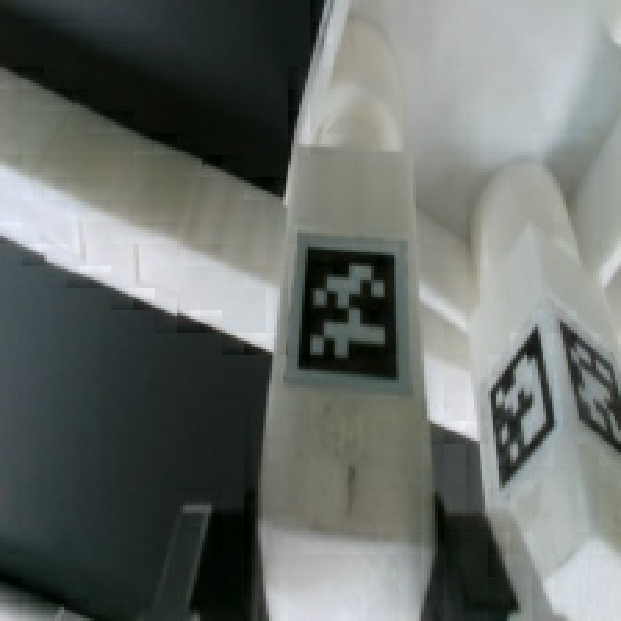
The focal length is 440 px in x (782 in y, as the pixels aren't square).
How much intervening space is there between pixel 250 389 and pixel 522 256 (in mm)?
142

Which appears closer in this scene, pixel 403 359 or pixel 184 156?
pixel 403 359

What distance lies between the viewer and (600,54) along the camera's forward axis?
0.142m

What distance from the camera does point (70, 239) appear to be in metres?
0.160

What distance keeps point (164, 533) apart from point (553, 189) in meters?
0.260

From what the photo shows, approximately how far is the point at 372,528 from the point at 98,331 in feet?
0.644

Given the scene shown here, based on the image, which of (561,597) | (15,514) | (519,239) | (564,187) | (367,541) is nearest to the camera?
(367,541)

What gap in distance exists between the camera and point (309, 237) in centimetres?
9.0

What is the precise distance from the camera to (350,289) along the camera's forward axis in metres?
0.086

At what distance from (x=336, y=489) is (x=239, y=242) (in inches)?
4.08

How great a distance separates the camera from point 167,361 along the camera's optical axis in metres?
0.228

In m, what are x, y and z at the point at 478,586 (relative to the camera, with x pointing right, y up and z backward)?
(0.026, -0.025, -0.070)

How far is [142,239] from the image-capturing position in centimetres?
15.7

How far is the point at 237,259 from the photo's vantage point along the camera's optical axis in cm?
16.2

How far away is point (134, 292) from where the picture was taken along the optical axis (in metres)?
0.167

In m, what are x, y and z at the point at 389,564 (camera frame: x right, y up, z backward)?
(0.012, -0.024, -0.071)

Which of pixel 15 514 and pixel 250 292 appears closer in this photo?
pixel 250 292

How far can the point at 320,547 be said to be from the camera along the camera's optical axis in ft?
0.229

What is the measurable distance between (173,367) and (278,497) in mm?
173

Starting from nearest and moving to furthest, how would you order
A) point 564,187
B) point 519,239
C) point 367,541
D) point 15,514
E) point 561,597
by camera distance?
1. point 367,541
2. point 561,597
3. point 519,239
4. point 564,187
5. point 15,514

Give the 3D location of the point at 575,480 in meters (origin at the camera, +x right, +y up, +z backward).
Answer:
(0.054, -0.021, -0.092)

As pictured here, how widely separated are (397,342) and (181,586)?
0.044m

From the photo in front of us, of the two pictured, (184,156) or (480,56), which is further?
(184,156)
